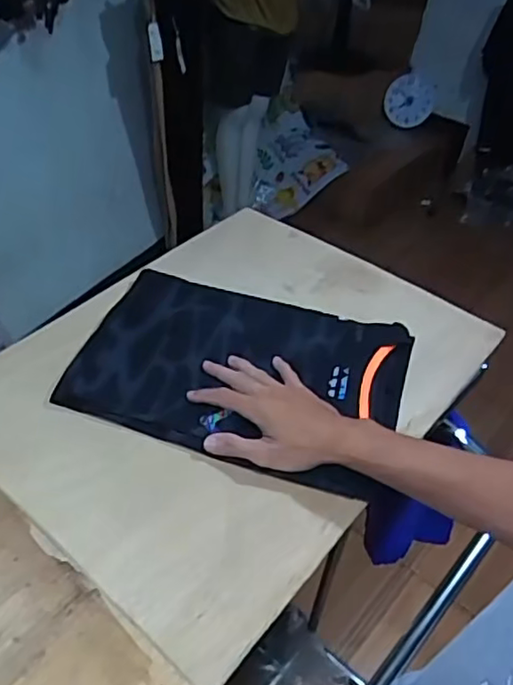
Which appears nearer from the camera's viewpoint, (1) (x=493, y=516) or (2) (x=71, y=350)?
(1) (x=493, y=516)

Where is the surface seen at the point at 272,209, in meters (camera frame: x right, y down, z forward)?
(0.068, -0.563, 2.705)

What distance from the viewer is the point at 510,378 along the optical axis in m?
2.213

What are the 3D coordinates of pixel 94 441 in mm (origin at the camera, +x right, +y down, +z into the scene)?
(-162, 100, 612)

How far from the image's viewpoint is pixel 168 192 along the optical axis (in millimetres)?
2507

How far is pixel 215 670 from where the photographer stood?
46.1cm

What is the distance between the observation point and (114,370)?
66.0cm

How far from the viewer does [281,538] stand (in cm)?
55.2

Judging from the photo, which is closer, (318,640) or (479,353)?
(479,353)

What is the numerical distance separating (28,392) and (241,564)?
0.961 ft

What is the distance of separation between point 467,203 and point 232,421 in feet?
7.979

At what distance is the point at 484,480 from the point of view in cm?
52.5

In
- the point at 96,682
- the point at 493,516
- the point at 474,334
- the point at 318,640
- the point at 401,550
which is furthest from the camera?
the point at 318,640

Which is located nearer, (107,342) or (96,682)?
(96,682)

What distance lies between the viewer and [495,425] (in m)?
2.124

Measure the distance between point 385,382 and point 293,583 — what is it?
257 millimetres

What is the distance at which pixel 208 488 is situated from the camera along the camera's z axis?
23.00 inches

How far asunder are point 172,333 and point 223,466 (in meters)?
0.181

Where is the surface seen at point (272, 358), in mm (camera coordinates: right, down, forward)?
(18, 19, 696)

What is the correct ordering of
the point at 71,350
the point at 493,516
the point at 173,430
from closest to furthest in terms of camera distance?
the point at 493,516 < the point at 173,430 < the point at 71,350

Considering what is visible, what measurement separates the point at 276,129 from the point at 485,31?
88.6 cm

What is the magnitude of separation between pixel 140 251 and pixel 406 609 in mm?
1604

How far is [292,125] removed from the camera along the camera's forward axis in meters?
2.836
